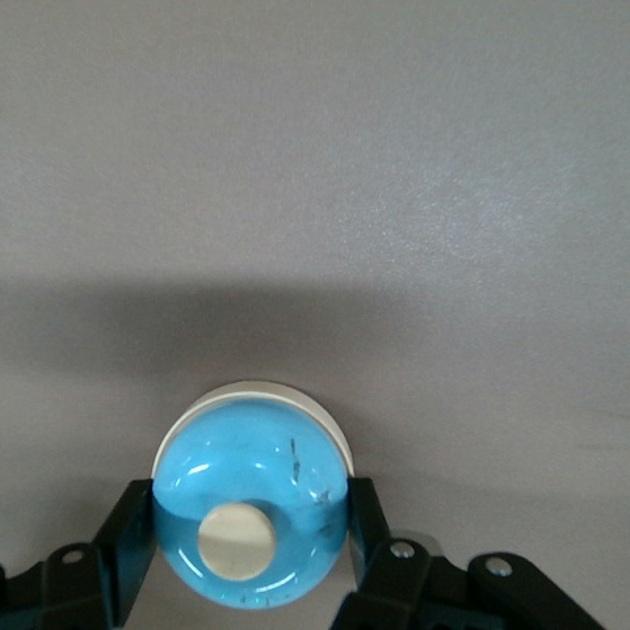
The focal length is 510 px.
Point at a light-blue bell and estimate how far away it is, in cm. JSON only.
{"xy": [252, 469], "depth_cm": 13.1}
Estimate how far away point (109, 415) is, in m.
0.172
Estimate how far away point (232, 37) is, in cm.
15.6
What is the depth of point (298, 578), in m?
0.135
